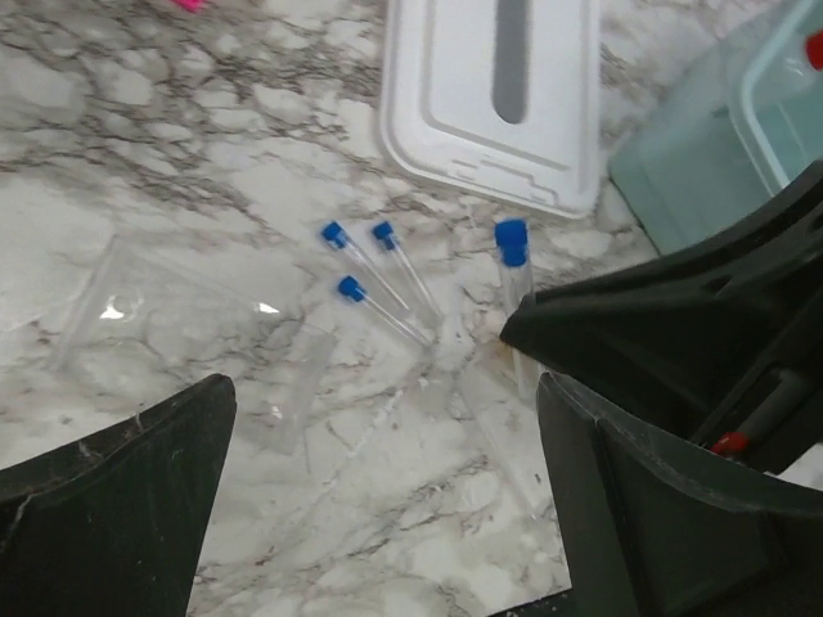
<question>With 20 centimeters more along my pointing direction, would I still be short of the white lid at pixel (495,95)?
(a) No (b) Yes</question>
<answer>(b) Yes</answer>
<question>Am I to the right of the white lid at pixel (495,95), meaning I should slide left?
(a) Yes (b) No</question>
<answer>(b) No</answer>
